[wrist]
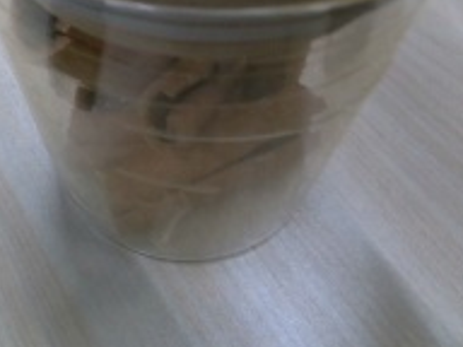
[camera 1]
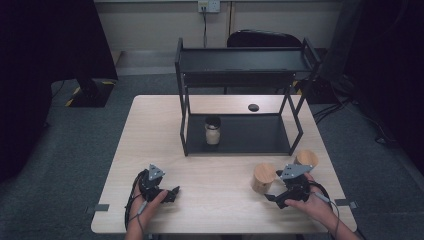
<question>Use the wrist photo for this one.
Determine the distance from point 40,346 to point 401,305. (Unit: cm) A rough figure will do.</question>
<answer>8 centimetres</answer>
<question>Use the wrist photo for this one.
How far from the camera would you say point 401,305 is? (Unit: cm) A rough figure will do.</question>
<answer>12 centimetres</answer>
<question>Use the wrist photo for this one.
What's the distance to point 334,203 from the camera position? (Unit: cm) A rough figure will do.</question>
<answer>13 centimetres</answer>
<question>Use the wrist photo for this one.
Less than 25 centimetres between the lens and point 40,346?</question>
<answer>Yes</answer>
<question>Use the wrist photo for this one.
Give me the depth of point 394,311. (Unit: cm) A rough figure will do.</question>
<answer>12 centimetres</answer>
